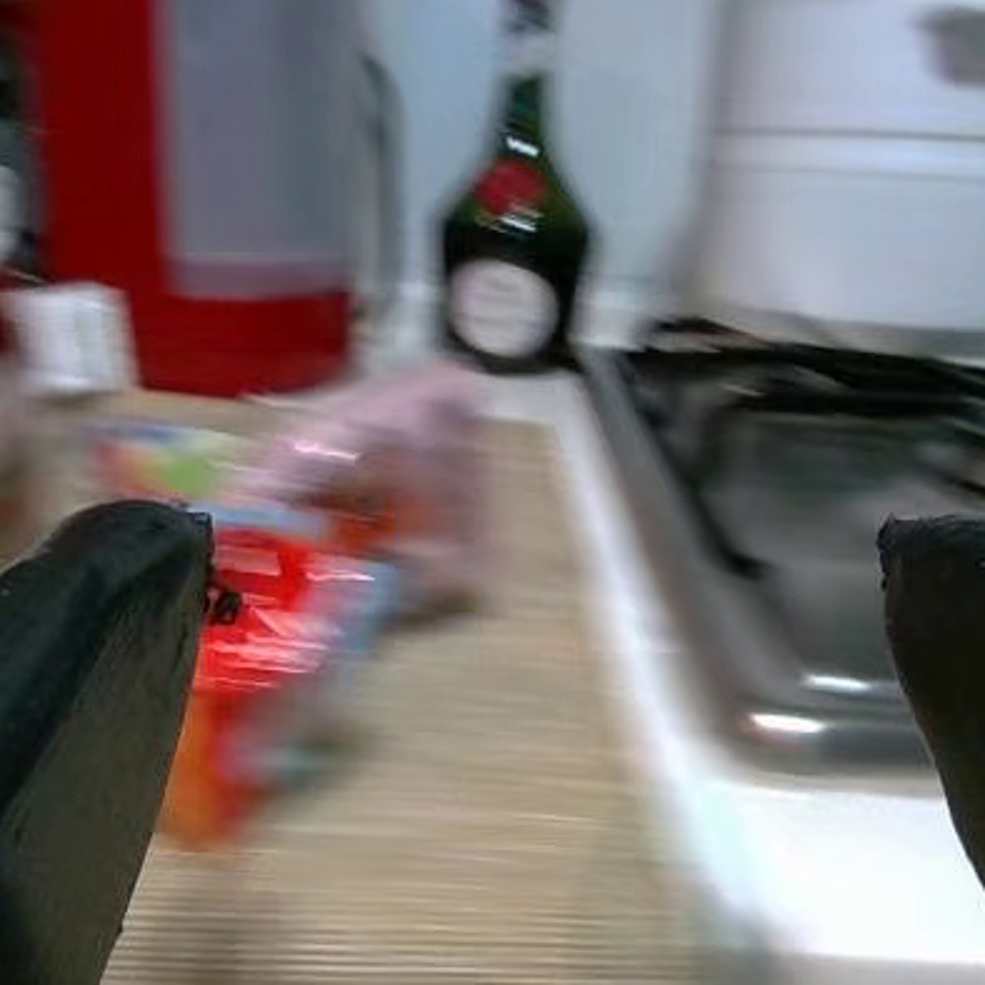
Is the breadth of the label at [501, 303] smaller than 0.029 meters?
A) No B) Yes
A)
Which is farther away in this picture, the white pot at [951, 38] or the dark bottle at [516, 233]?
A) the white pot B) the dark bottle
B)
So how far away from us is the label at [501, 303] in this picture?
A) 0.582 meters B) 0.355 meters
A)
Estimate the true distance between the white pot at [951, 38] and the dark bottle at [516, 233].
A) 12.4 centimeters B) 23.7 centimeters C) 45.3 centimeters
B)
